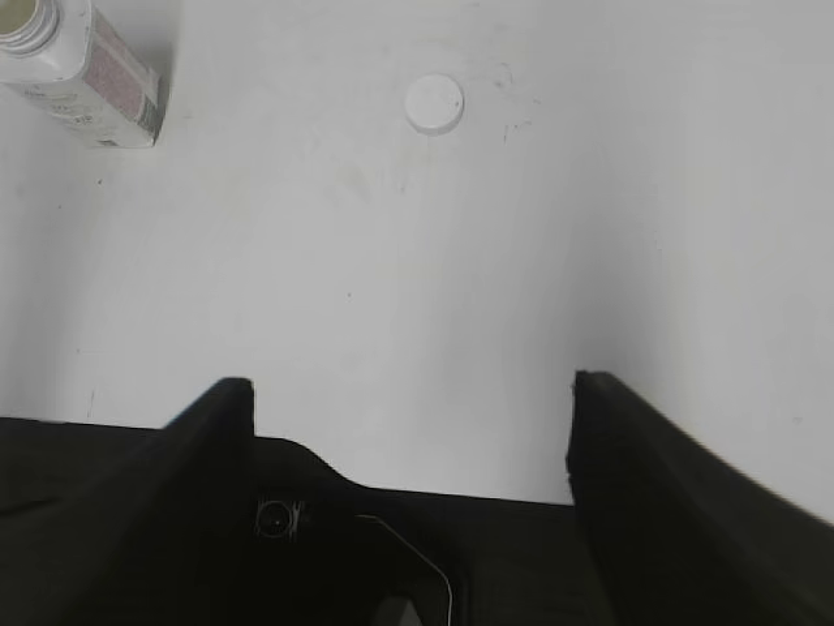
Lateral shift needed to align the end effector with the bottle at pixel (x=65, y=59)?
Left 18.7 cm.
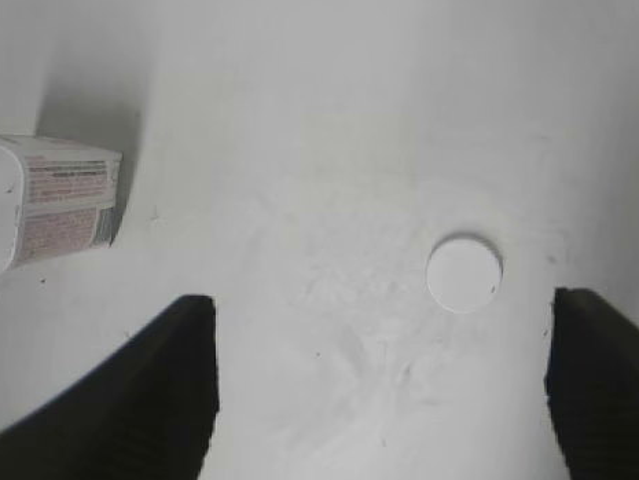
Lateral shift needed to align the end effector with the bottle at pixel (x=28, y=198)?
Left 14.8 cm.
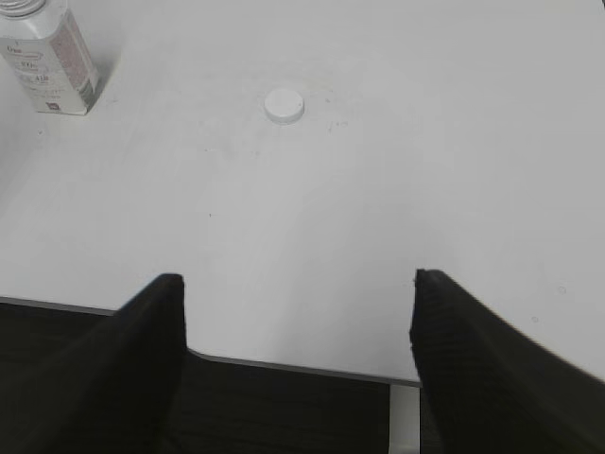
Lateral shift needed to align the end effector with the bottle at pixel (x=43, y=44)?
Left 20.9 cm.
